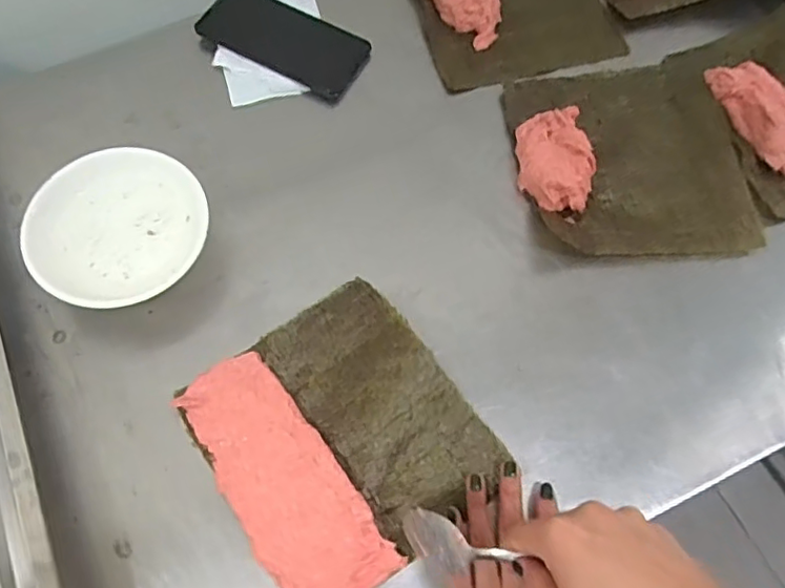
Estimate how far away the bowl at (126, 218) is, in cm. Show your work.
Opposite edges: (20, 228), (208, 228)
True size ≈ 15.6 cm
Apparent size = 208 − 20 = 188 px
Focal length ≈ 630 px
Distance from the camera = focal length × true size ÷ apparent size = 630 × 15.6 ÷ 188 = 52.3 cm
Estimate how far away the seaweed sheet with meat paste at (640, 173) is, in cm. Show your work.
Opposite edges: (505, 88), (763, 244)
True size ≈ 26.5 cm
Apparent size = √((763 − 505)² + (244 − 88)²) = 301 px
Distance from the camera = focal length × true size ÷ apparent size = 630 × 26.5 ÷ 301 = 55.5 cm
